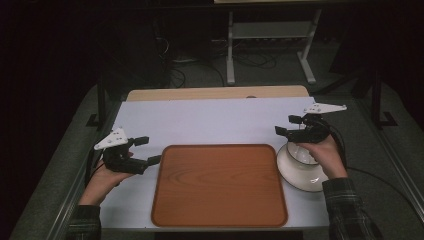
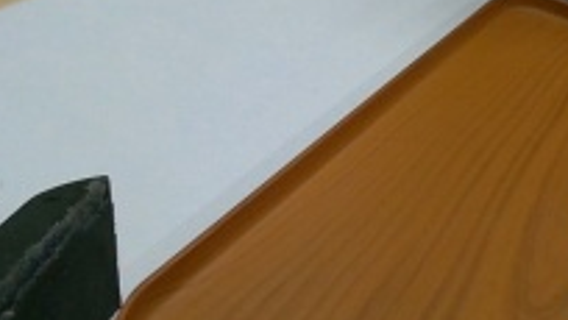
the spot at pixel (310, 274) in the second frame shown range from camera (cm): 25
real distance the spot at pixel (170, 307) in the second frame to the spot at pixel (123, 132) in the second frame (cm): 11
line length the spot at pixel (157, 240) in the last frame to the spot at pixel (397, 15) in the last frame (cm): 24
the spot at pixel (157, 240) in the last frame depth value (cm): 26
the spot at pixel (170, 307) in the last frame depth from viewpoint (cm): 23
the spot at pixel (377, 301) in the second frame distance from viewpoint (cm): 24
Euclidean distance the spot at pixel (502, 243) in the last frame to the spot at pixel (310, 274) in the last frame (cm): 9
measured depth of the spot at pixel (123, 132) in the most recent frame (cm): 31
